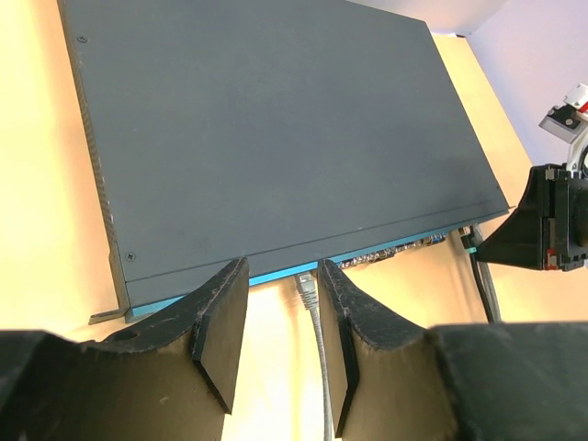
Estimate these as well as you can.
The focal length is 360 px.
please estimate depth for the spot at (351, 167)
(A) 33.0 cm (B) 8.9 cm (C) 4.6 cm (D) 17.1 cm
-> A
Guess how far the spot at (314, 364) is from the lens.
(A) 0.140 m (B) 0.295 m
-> B
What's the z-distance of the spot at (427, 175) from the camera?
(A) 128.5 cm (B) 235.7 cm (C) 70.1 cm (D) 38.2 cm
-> D
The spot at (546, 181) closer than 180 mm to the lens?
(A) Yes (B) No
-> B
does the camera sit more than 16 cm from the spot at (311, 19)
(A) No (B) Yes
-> B
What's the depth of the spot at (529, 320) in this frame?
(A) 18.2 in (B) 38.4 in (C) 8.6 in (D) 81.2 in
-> A
